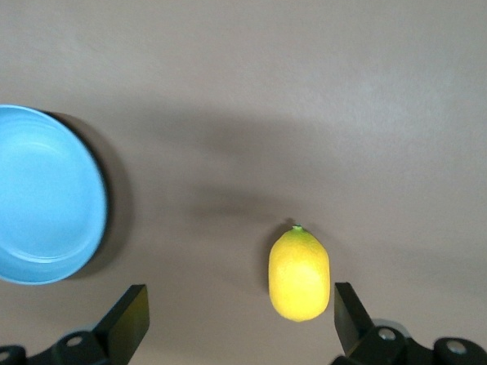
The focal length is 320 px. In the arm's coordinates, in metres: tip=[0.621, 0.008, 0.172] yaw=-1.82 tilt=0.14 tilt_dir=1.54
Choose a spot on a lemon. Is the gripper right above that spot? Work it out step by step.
Lemon: pixel (299, 262)
Where the gripper would land: (273, 204)
Offset right in the image: about 0.029 m
Offset up in the image: about -0.038 m
Image right, in the arm's axes = (cos(yaw), sin(yaw)) = (cos(-1.82), sin(-1.82)) = (-0.247, -0.969)
Image up, in the arm's axes = (-sin(yaw), cos(yaw)) = (0.969, -0.247)
Move = offset right * image right + offset up * image up = 0.029 * (-0.247, -0.969) + (-0.038) * (0.969, -0.247) = (-0.044, -0.019) m
Target = tip + move = (0.621, 0.008) + (-0.044, -0.019) = (0.577, -0.011) m
Length of the move = sqrt((-0.044)^2 + (-0.019)^2) = 0.048 m
Lined up (within 0.02 m)? 0.048 >= 0.02, so no
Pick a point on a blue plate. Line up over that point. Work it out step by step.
Blue plate: pixel (52, 193)
Where the gripper would land: (273, 204)
Offset right in the image: about -0.245 m
Offset up in the image: about 0.012 m
Image right, in the arm's axes = (cos(yaw), sin(yaw)) = (cos(-1.82), sin(-1.82)) = (-0.247, -0.969)
Image up, in the arm's axes = (-sin(yaw), cos(yaw)) = (0.969, -0.247)
Move = offset right * image right + offset up * image up = -0.245 * (-0.247, -0.969) + 0.012 * (0.969, -0.247) = (0.072, 0.234) m
Target = tip + move = (0.621, 0.008) + (0.072, 0.234) = (0.693, 0.242) m
Length of the move = sqrt(0.072^2 + 0.234^2) = 0.245 m
Lined up before moving (within 0.02 m)? 0.245 >= 0.02, so no
